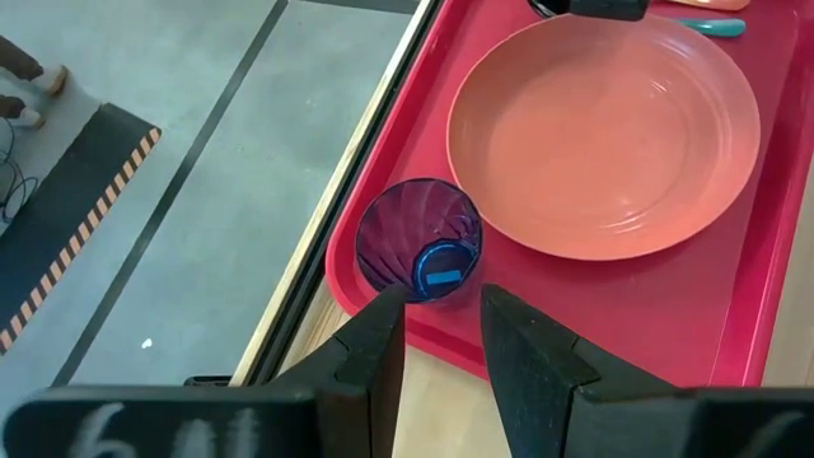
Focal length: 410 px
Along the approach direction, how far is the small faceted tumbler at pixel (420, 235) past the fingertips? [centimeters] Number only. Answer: 25.1
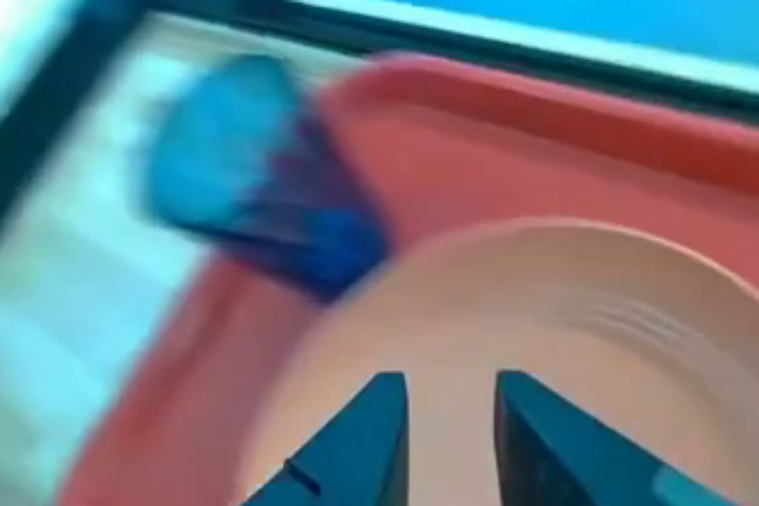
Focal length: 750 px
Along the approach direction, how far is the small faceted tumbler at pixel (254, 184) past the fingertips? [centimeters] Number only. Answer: 19.9
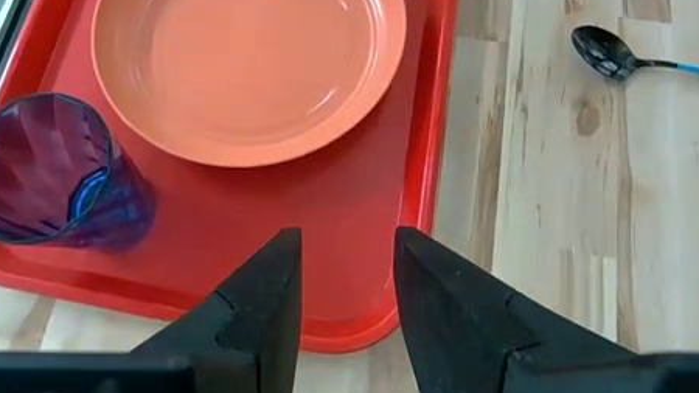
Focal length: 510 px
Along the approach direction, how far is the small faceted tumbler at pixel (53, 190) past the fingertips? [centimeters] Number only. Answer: 24.0
